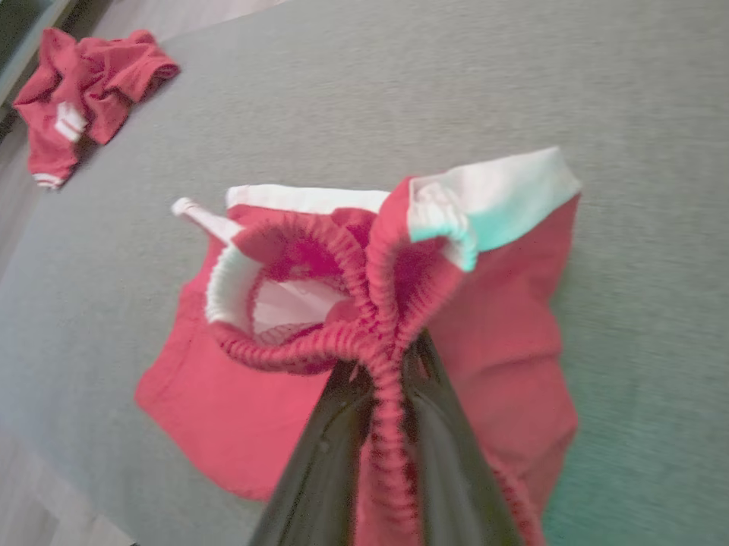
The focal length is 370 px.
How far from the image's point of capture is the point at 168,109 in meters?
0.381

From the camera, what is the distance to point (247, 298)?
0.095m

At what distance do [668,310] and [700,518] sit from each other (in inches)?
2.91

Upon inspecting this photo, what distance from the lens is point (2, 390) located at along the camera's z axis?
371mm

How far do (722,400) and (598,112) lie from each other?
136 millimetres

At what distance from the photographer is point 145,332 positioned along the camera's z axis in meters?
0.275

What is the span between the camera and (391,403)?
0.079 meters

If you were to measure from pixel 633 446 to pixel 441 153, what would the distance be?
0.163 m

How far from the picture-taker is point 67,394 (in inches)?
12.10

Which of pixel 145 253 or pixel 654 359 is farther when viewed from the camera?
pixel 145 253

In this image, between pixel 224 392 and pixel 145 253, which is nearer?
pixel 224 392

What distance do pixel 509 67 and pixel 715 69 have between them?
9.6 cm

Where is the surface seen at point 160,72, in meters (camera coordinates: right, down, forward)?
(-0.209, -0.206, 0.406)

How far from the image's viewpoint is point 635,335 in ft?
0.452

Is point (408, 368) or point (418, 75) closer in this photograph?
point (408, 368)

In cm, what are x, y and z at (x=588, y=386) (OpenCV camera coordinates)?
(8.8, 4.4, 13.9)

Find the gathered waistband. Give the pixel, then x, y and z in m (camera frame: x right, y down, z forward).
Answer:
(383,333), at (0.005, 0.014, 0.088)

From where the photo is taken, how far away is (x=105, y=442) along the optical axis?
0.269m
